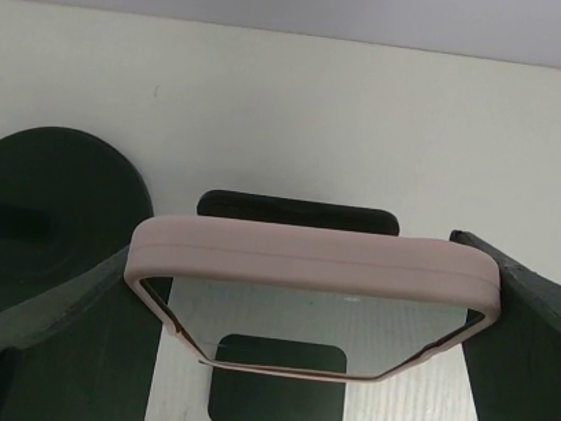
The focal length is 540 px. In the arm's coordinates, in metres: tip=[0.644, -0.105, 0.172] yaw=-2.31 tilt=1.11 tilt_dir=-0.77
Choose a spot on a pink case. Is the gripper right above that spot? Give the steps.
Pink case: pixel (201, 248)
Spot straight below the gripper: (313, 244)
Offset right in the image ≈ -0.024 m
Offset up in the image ≈ -0.007 m
Image right, in the arm's axes = (cos(yaw), sin(yaw)) = (cos(-2.31), sin(-2.31)) = (-0.674, -0.739)
Image up, in the arm's axes = (-sin(yaw), cos(yaw)) = (0.739, -0.674)
Move = offset right × image right + offset up × image up = -0.024 × (-0.674, -0.739) + (-0.007) × (0.739, -0.674) = (0.011, 0.022) m
New position = tip + move = (0.644, -0.105) + (0.011, 0.022) = (0.655, -0.083) m
Length of the move = √(0.011² + 0.022²) = 0.025 m
Lined up (within 0.02 m)? 0.025 ≥ 0.02, so no
